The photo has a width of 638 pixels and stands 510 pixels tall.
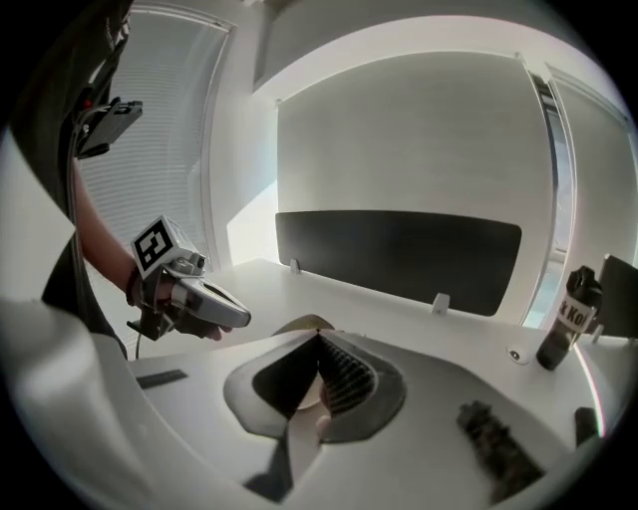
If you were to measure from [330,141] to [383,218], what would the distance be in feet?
1.59

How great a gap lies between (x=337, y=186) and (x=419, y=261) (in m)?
0.46

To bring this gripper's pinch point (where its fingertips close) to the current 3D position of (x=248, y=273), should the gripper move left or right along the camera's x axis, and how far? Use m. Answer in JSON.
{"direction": "left", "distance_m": 0.320}

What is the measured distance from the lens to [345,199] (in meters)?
0.62

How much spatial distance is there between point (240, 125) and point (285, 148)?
0.29m

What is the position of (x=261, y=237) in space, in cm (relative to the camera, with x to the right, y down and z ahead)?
(-34.9, -10.1, 86.6)

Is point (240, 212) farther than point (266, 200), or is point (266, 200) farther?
point (266, 200)

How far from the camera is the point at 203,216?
23.78 inches

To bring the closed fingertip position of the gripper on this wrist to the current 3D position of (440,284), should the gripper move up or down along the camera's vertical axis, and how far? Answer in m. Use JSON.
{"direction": "down", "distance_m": 0.024}

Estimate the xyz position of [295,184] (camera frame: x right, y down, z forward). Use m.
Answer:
(-0.129, -0.373, 0.756)

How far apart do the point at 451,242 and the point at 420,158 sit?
0.34 metres

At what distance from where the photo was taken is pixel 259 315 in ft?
1.23

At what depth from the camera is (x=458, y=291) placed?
0.29 metres

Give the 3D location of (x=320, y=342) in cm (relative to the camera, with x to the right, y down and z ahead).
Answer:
(0.1, 6.3, 9.8)

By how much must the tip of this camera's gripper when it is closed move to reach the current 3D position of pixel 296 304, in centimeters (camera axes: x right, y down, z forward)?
(-6.1, 9.3, 31.7)

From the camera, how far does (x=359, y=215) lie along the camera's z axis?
407 millimetres

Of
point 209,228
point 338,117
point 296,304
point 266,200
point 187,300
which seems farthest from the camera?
point 266,200

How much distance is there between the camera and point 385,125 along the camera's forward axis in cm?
44.2

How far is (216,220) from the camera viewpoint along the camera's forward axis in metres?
0.66

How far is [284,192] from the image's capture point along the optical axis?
815mm

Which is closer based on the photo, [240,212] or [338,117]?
[338,117]

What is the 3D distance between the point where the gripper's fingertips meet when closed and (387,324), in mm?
298

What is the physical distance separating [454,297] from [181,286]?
21.54 inches

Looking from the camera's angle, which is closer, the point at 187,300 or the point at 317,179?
the point at 187,300

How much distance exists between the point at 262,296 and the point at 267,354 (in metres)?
0.43

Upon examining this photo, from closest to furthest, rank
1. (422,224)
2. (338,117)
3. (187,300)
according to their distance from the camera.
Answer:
(187,300) < (422,224) < (338,117)

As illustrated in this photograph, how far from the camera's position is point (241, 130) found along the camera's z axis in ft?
2.07
